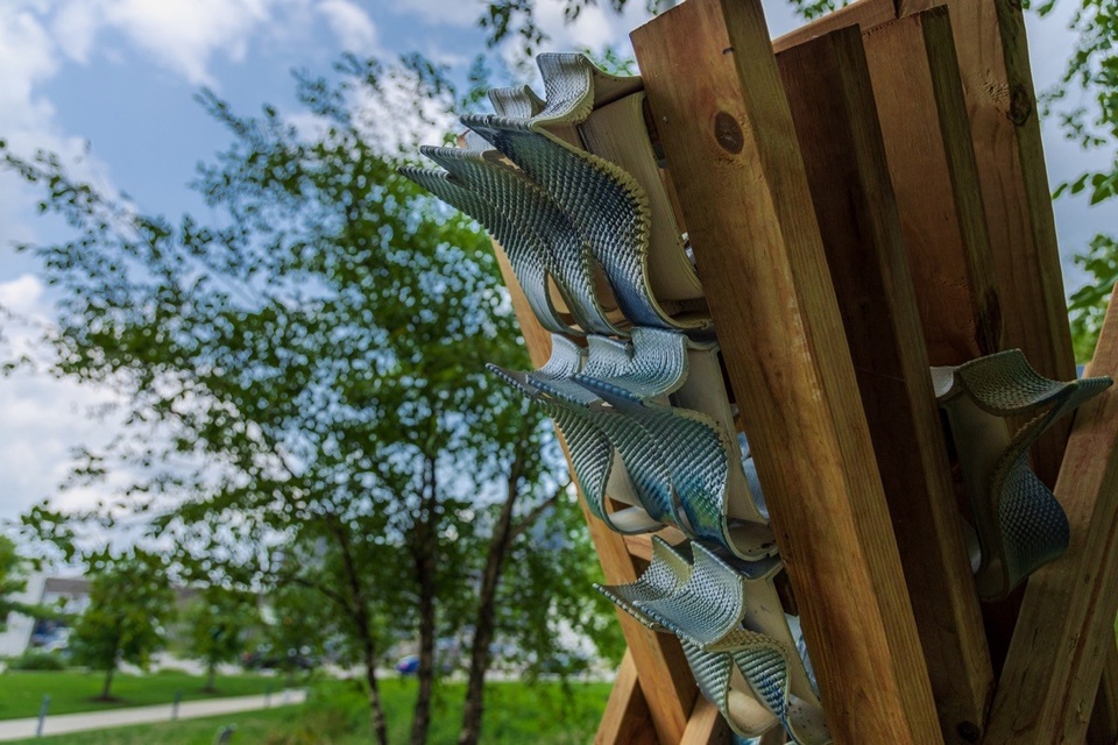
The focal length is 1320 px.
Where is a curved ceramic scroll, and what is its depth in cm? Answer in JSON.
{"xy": [1006, 463], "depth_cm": 174.6}
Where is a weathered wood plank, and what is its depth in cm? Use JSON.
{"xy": [934, 183], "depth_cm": 181.1}
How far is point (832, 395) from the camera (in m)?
1.589
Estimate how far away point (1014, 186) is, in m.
1.877
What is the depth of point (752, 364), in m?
1.639
